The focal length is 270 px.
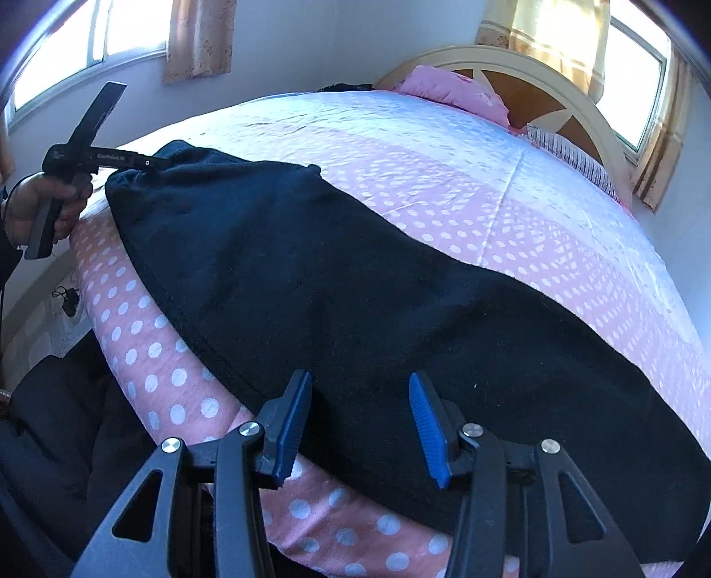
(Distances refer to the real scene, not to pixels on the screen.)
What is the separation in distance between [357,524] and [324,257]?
0.15 metres

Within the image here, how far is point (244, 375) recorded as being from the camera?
122mm

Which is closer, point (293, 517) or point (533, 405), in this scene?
point (293, 517)

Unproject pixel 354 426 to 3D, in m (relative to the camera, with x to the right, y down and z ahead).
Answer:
(-0.001, 0.053, 0.114)

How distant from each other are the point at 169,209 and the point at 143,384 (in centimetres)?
16.7

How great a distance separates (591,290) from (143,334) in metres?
0.40

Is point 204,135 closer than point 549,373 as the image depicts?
No

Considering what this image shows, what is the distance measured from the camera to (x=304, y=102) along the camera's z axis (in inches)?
22.95

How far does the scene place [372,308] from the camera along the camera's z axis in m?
0.15

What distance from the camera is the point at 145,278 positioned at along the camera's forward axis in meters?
0.15

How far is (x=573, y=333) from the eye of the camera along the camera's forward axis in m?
0.15

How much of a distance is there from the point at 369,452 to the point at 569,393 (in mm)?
129

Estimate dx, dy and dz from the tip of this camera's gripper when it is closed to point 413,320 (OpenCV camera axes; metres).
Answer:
(0.030, -0.029, 0.020)

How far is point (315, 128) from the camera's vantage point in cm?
40.2

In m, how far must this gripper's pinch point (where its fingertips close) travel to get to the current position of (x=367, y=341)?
0.02

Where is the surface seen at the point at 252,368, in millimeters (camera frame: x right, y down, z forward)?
(-52, 30, 125)

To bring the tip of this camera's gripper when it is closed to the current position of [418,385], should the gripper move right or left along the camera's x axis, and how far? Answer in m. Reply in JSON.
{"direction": "right", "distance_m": 0.024}

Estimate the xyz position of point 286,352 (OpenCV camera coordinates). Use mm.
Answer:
(-35, 23, 132)

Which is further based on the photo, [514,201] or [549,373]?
[514,201]

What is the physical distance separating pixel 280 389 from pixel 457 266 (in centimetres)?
14.0

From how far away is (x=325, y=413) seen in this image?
117 mm

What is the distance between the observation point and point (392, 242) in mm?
188

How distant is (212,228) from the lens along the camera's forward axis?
182 millimetres

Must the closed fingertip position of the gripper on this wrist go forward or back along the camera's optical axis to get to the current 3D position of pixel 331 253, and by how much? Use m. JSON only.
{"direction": "forward", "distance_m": 0.047}

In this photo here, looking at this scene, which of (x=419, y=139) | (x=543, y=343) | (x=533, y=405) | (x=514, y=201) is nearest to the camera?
(x=533, y=405)

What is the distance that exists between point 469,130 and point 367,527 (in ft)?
3.05

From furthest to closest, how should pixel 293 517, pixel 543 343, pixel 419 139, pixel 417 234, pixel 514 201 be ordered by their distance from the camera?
pixel 419 139 → pixel 514 201 → pixel 417 234 → pixel 543 343 → pixel 293 517
